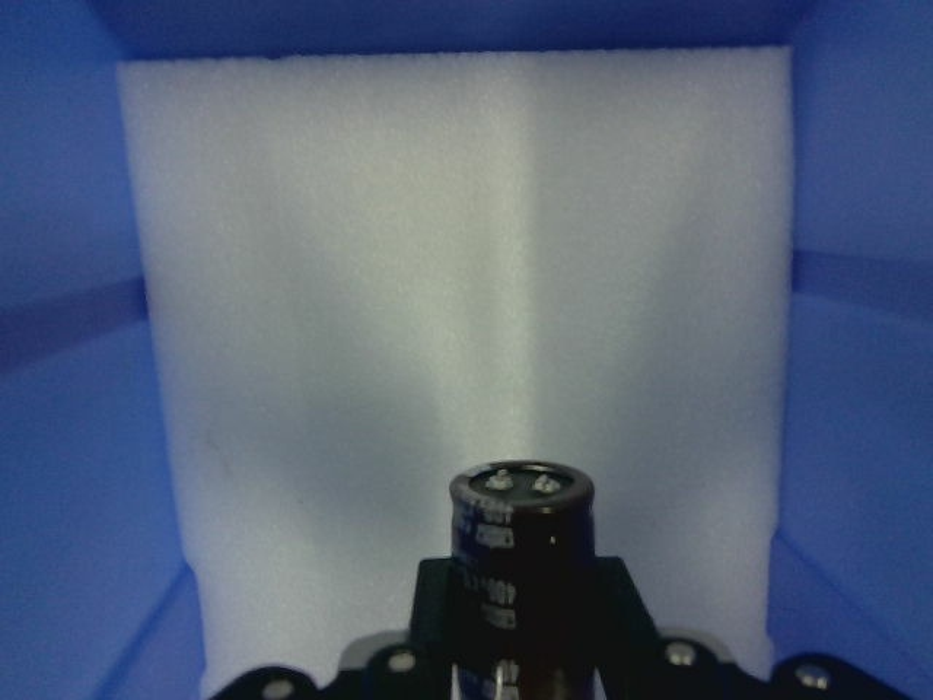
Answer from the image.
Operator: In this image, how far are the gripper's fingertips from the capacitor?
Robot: 0.042 m
